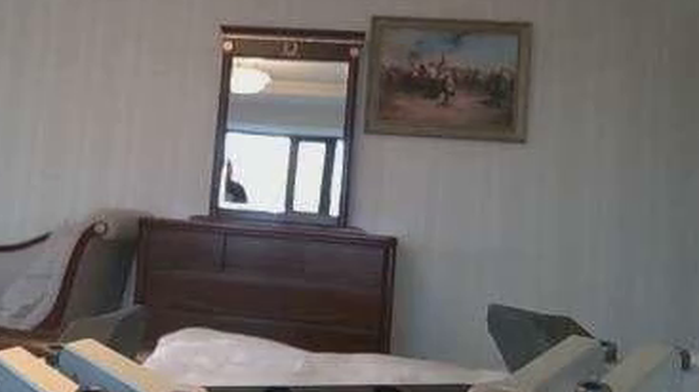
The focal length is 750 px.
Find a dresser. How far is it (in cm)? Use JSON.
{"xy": [284, 282], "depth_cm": 330.0}
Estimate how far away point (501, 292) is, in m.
3.612
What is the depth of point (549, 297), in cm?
359.7
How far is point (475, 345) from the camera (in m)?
3.623
